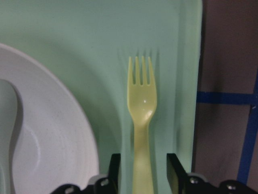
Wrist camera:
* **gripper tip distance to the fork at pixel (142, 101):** 0.05 metres
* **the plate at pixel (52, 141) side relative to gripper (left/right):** Left
